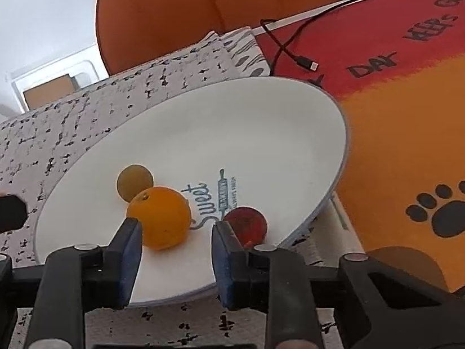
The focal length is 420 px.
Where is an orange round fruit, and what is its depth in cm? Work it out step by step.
Location: (161, 210)
Endpoints: (146, 189), (177, 245)
Size in the image = √((177 − 146)² + (245 − 189)²) = 64 px
Actual size ≈ 3.7 cm
Distance from the camera = focal length × actual size / size in the image = 420 × 3.7 / 64 = 24.3 cm
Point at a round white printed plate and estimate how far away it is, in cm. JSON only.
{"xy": [264, 144], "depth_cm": 28.6}
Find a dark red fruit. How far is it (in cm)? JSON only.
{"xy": [248, 225], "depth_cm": 21.1}
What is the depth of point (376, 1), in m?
0.489
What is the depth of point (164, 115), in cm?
33.9
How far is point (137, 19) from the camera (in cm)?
76.6
